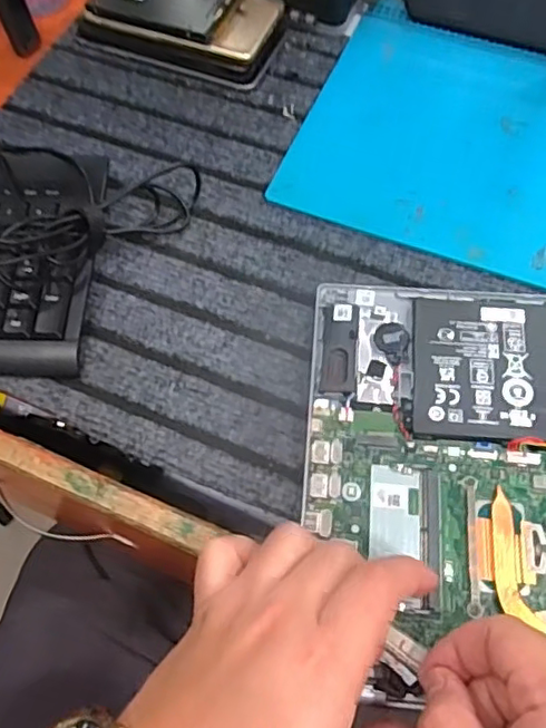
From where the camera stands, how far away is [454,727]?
248 mm

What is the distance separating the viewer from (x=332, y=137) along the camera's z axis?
1.479 ft

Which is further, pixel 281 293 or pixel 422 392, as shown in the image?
pixel 281 293

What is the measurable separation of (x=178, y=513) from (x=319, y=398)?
9.8 cm

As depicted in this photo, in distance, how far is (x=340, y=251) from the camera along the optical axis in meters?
0.416

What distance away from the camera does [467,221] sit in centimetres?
42.0

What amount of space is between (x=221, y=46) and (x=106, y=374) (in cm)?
25.4

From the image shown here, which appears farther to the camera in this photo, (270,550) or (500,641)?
(270,550)

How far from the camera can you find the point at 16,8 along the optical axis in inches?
18.70

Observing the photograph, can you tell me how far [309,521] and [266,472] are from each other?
4.0 centimetres

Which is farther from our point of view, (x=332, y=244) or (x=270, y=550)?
(x=332, y=244)

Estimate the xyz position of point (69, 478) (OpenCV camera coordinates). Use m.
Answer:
(-0.113, 0.064, 0.360)

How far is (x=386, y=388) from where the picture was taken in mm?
361

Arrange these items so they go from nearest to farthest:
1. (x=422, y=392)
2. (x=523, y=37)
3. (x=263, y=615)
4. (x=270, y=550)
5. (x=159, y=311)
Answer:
(x=263, y=615), (x=270, y=550), (x=422, y=392), (x=159, y=311), (x=523, y=37)

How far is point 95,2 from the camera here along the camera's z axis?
1.527ft

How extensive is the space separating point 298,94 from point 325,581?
35.2 centimetres

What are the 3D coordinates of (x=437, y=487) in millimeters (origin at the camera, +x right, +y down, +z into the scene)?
(85, 64, 337)

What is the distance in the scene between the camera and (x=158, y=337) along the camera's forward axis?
15.43 inches

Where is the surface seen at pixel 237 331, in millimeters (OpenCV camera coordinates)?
(-21, -20, 393)

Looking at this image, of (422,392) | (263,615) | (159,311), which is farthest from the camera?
(159,311)

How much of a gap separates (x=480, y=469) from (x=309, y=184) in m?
0.216

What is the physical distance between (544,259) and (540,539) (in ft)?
0.578

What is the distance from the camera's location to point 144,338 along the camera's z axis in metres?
0.392
